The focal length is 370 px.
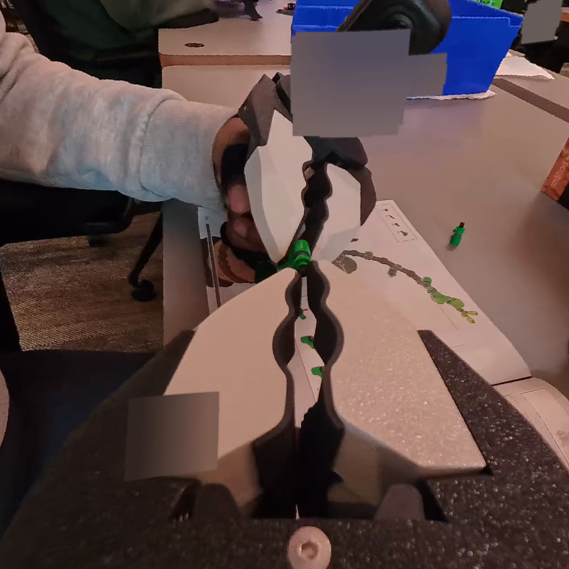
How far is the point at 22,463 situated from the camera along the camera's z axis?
0.273m

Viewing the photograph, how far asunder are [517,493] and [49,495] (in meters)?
0.076

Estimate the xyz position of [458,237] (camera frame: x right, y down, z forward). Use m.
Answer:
(0.143, -0.036, 0.286)

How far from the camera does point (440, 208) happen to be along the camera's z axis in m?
0.334

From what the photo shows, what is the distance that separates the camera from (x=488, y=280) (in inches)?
10.22

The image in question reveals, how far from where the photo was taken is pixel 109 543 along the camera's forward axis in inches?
2.12

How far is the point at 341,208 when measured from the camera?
0.606ft

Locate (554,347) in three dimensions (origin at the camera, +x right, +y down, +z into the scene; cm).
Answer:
(17.1, 4.0, 21.4)

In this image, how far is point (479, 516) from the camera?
0.053 metres

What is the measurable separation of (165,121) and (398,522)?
11.87 inches

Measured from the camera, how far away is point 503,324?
0.749ft

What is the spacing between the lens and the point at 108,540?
0.178 ft

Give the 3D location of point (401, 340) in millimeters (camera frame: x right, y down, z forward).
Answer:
(30, 14, 89)

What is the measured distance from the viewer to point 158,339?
1095 mm
